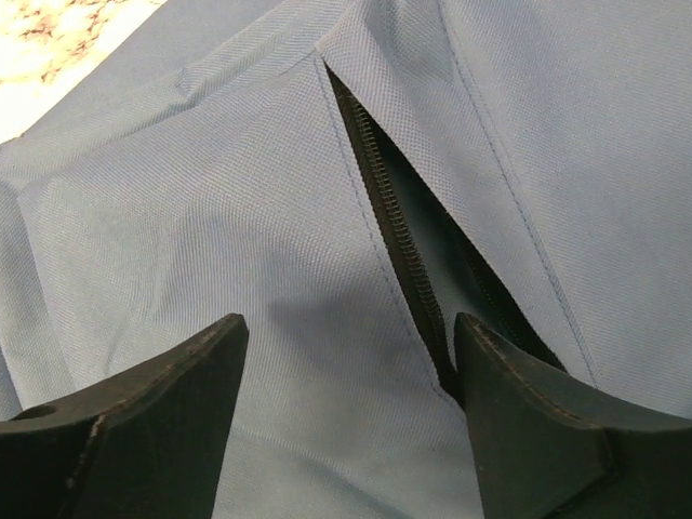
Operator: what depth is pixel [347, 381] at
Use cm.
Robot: Looks like 15.3 centimetres.
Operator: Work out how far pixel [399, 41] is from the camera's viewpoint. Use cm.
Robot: 15.2 centimetres, roughly.
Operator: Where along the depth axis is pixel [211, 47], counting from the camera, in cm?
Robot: Roughly 20.6 centimetres from the viewpoint.
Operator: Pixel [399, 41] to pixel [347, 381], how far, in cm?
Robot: Best guess: 11.2 centimetres.
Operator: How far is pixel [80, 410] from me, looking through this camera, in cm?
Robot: Around 7.6 centimetres.
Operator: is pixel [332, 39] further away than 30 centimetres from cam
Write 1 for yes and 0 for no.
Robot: 0
